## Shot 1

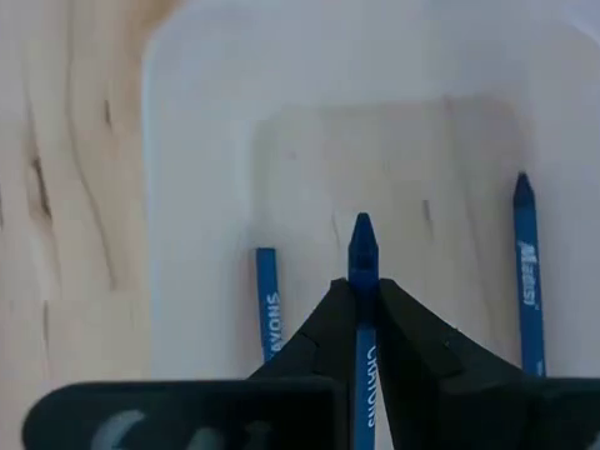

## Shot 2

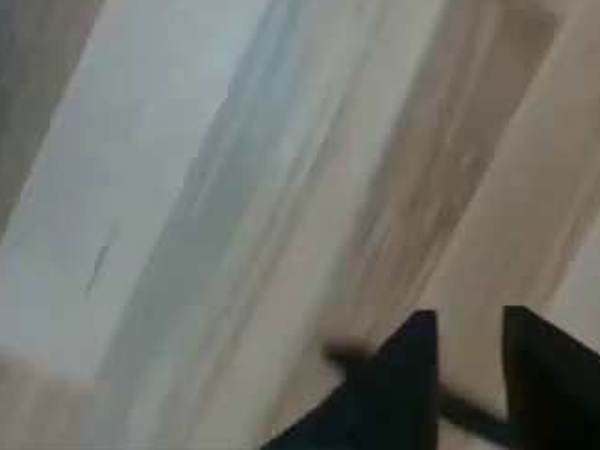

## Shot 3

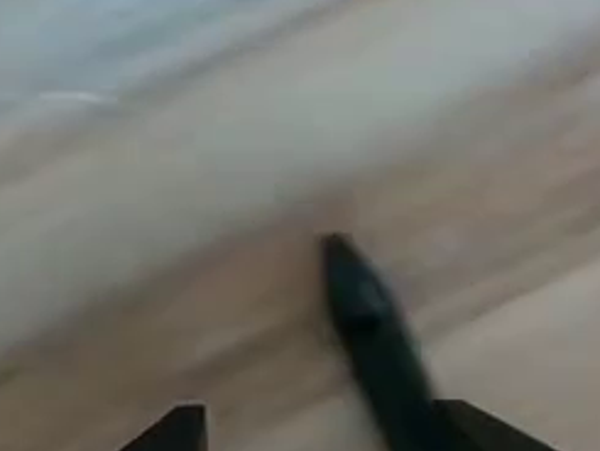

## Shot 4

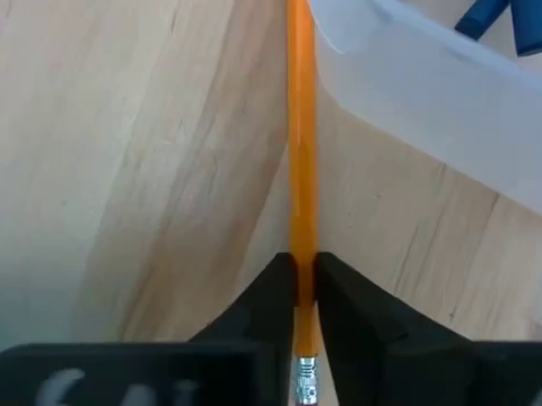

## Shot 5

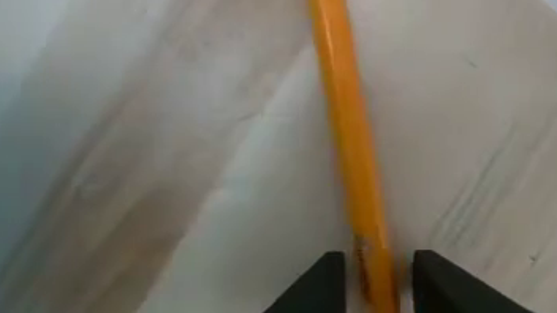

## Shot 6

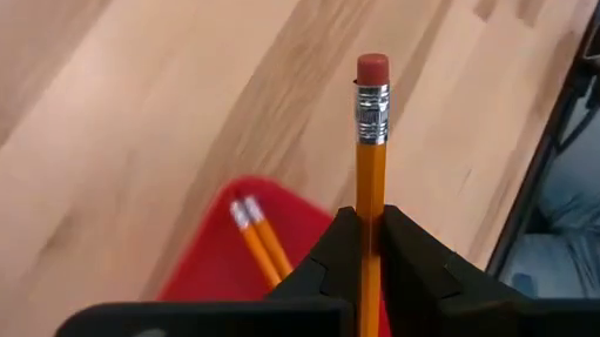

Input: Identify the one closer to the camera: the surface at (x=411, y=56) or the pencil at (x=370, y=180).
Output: the pencil at (x=370, y=180)
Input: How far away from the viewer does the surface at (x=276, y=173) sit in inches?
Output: 10.0 inches
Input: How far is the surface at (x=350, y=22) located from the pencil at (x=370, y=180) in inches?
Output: 8.3 inches
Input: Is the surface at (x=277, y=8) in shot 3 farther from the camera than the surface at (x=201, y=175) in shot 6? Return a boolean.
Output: false
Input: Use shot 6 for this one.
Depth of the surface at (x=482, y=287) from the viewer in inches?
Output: 2.3 inches
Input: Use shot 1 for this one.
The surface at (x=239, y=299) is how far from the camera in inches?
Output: 6.5 inches
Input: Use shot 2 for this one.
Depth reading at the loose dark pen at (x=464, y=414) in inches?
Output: 8.3 inches
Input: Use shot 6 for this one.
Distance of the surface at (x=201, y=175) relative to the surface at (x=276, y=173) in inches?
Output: 1.9 inches
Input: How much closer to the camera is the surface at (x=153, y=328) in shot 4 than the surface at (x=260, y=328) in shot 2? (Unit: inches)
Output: 4.5 inches
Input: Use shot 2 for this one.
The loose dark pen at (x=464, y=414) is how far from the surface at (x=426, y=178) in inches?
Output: 3.4 inches
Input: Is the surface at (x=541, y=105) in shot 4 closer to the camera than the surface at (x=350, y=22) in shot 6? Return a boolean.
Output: true
